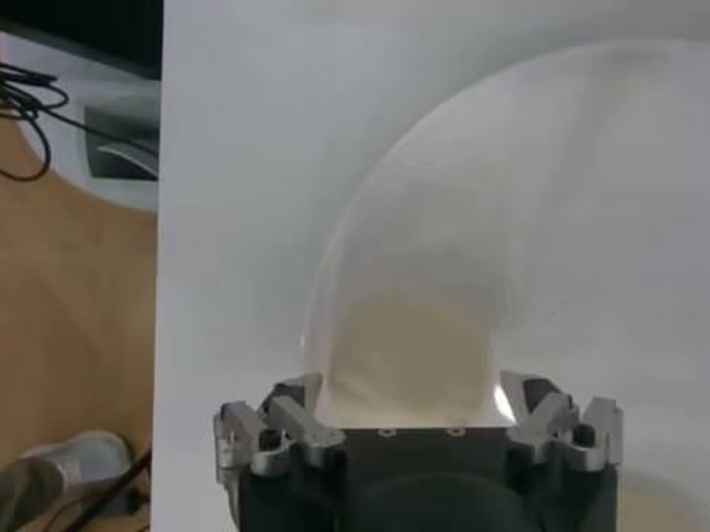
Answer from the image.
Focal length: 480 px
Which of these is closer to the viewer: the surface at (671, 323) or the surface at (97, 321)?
The surface at (671, 323).

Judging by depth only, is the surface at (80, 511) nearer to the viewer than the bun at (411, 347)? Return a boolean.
False

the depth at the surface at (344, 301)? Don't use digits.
Twenty-five centimetres.

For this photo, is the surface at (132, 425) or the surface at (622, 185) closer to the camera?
The surface at (622, 185).

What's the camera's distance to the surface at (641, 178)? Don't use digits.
Twenty-two centimetres.

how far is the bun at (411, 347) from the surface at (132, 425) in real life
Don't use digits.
One hundred ten centimetres.

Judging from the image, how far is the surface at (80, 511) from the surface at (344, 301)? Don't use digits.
One hundred twenty-two centimetres.

